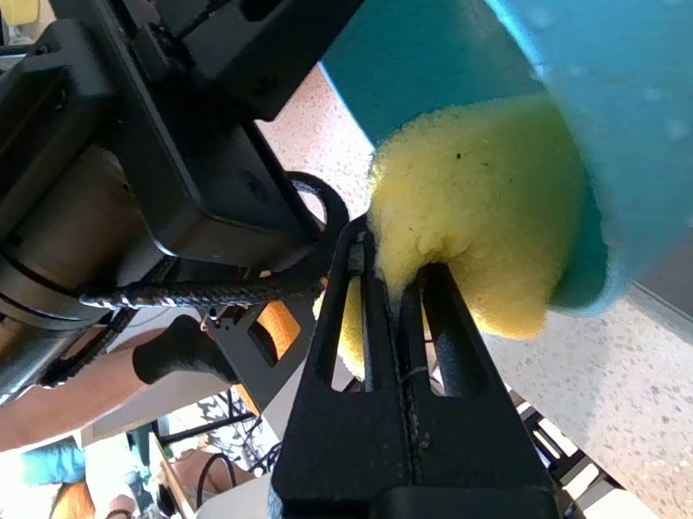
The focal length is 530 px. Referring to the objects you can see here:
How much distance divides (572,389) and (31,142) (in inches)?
11.75

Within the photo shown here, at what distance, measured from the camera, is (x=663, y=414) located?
277 mm

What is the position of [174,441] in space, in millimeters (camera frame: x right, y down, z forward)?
(-664, 700, 2021)

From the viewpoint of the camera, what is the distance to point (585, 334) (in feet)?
0.978

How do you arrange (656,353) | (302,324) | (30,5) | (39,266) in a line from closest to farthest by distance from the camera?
1. (39,266)
2. (656,353)
3. (302,324)
4. (30,5)

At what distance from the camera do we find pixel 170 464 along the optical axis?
1873 millimetres

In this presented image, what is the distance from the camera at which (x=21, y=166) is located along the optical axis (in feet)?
0.457

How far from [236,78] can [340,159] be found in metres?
0.281

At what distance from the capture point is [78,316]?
0.180 m

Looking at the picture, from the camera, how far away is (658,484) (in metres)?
0.287

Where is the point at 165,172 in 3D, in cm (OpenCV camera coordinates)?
(-4.5, -2.2, 13.0)

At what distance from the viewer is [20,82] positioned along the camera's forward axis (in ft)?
0.419

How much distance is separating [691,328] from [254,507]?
239mm

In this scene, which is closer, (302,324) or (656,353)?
(656,353)

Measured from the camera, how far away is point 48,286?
167 mm

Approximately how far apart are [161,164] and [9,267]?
0.068 metres

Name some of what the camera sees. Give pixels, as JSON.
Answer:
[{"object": "sponge", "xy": [472, 205]}]

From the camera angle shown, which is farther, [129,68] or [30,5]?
[30,5]
